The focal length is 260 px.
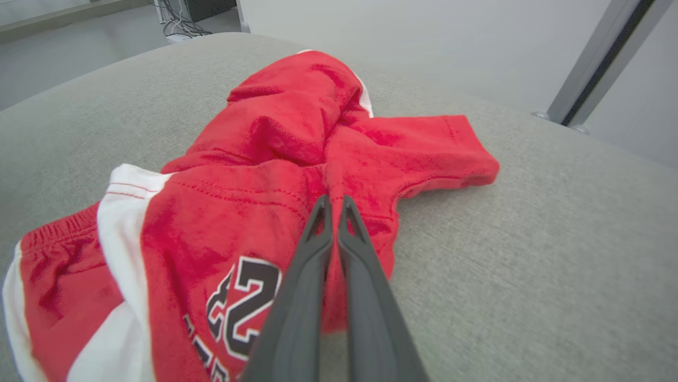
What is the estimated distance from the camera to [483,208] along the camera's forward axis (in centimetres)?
16.9

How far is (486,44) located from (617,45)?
199 millimetres

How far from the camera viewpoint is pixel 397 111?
0.26m

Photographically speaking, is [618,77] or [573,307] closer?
[573,307]

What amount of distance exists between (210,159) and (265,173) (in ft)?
0.12

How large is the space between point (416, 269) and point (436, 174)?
0.184 feet

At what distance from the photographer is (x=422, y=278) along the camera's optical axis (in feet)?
0.44

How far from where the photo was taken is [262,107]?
0.15m

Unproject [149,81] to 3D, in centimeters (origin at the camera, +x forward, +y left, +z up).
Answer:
(31.0, 22.9, 12.8)

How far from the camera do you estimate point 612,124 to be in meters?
0.44

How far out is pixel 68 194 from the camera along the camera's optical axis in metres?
0.19

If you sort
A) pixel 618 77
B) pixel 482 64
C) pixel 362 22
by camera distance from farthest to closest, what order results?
pixel 362 22, pixel 482 64, pixel 618 77

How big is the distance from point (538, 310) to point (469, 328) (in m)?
0.04

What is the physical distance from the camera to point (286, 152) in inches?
5.81

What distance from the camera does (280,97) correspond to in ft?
0.54

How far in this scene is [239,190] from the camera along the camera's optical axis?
0.12 meters

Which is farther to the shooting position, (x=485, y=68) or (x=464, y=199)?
(x=485, y=68)

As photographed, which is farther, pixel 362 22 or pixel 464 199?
pixel 362 22

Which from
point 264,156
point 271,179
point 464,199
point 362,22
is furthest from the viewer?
point 362,22

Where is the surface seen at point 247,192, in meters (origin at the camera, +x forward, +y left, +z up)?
(0.122, 0.043, -0.003)

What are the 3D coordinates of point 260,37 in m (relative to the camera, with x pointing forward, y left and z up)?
(0.470, 0.142, 0.272)

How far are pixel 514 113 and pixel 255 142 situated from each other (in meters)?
0.28

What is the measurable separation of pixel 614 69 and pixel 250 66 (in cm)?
57.0
